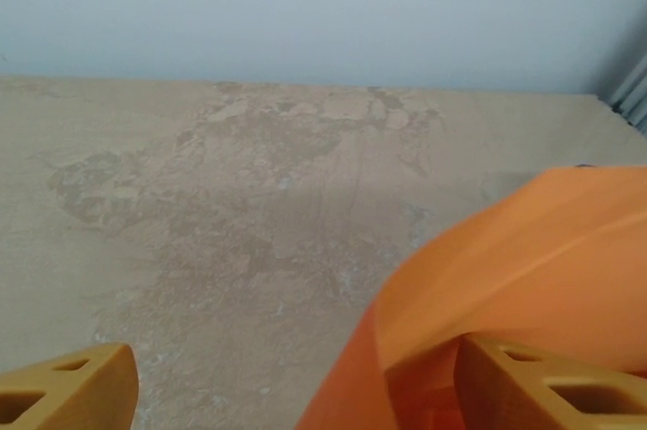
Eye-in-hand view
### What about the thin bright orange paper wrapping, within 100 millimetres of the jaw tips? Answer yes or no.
Yes.

